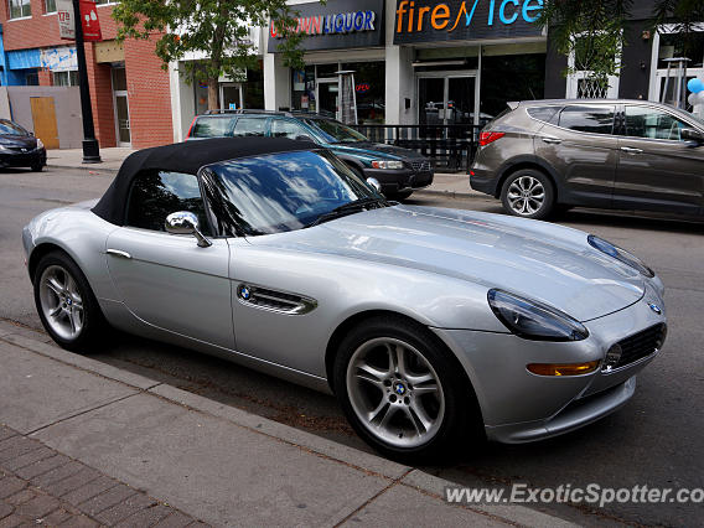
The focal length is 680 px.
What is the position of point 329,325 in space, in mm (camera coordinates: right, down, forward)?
(-110, 295, 3247)

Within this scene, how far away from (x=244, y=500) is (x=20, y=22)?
33533mm

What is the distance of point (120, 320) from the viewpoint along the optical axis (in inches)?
174

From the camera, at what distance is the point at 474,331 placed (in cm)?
285

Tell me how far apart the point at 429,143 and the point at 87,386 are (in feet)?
47.5

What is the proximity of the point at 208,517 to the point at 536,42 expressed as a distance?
1763 cm

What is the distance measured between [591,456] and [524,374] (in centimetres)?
80

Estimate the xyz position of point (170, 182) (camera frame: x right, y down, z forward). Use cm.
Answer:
(-113, -51, 421)

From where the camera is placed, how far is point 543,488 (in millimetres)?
3016

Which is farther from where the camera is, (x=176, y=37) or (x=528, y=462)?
(x=176, y=37)

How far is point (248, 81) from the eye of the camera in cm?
2458

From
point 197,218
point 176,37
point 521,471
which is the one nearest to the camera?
point 521,471

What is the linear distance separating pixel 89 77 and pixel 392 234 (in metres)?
28.2

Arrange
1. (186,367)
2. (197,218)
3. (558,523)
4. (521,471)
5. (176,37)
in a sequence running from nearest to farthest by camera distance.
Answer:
(558,523) < (521,471) < (197,218) < (186,367) < (176,37)

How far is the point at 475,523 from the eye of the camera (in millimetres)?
2593

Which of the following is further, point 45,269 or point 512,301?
point 45,269

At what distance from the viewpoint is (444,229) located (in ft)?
12.7

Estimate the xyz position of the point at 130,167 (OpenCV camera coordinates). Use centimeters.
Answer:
(-148, -64, 450)

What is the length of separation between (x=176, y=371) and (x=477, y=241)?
2.25 meters

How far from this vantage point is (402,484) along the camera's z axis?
9.37ft

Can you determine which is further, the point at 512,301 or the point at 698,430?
the point at 698,430

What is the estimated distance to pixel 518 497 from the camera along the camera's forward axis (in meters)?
2.93

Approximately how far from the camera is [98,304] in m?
4.52
